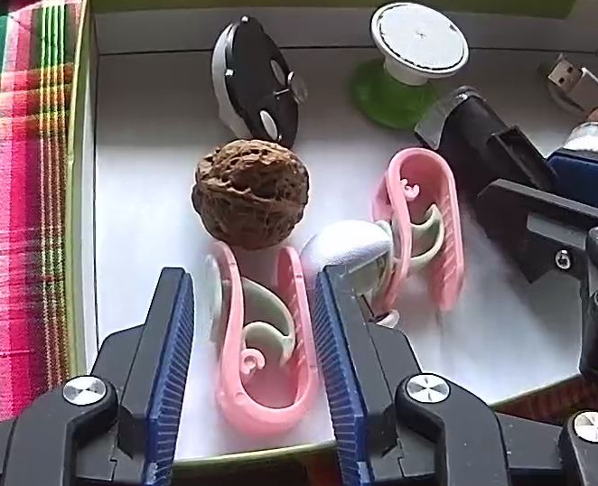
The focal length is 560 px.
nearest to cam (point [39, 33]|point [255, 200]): Point [255, 200].
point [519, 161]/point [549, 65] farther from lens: Point [549, 65].
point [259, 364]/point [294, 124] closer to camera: Point [259, 364].
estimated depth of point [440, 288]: 6.1 inches.
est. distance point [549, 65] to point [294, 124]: 5.2 inches.
